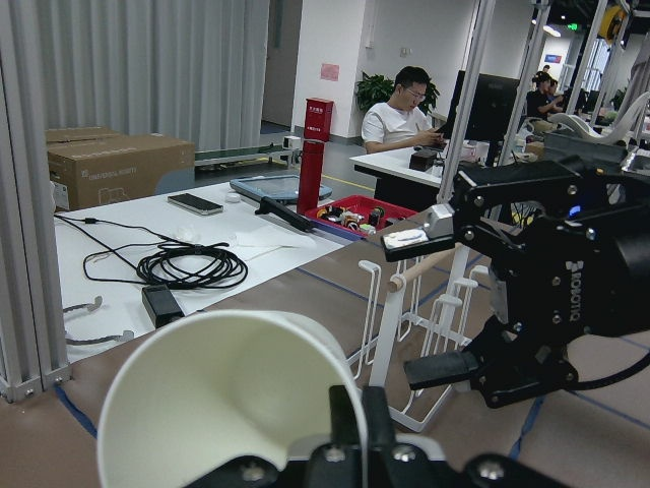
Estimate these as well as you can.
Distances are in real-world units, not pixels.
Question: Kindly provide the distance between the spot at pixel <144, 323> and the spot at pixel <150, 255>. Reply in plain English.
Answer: The distance is about 23.8 cm.

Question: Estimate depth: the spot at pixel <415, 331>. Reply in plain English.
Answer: It's roughly 75.9 cm from the lens.

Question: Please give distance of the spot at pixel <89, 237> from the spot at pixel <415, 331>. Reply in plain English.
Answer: Somewhere around 79.7 cm.

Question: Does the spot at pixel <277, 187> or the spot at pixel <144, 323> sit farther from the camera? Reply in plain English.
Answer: The spot at pixel <277, 187>, by depth.

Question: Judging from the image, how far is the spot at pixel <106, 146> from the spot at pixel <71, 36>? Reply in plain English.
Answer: approx 93.9 cm

